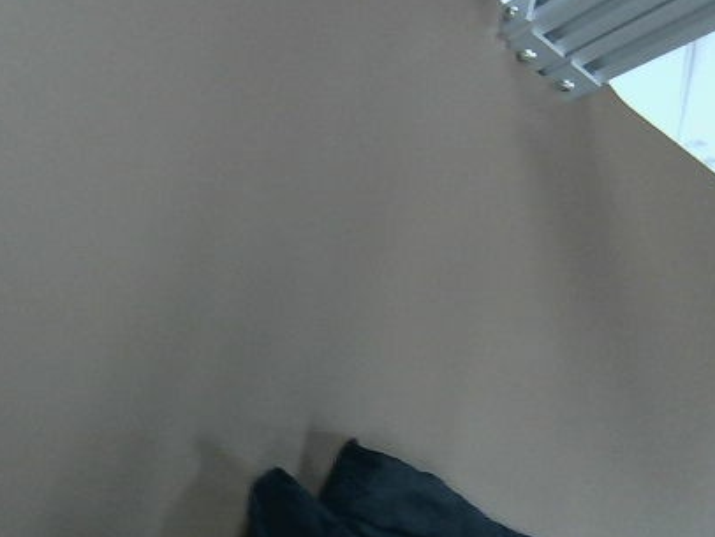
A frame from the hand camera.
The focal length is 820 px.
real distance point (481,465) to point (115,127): 23 cm
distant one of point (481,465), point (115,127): Point (481,465)
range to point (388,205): 41 cm
